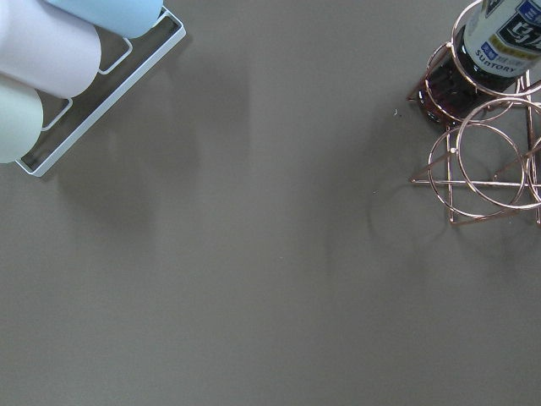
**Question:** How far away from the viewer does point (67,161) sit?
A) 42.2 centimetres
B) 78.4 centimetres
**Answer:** A)

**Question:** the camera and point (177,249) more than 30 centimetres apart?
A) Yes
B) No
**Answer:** A)

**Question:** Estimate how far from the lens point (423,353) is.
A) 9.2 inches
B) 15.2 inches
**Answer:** B)

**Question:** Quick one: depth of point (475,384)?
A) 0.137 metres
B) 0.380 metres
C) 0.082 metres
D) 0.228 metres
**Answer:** B)

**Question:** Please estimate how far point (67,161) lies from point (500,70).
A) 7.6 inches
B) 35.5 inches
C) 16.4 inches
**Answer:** C)

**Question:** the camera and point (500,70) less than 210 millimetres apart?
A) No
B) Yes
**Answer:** A)

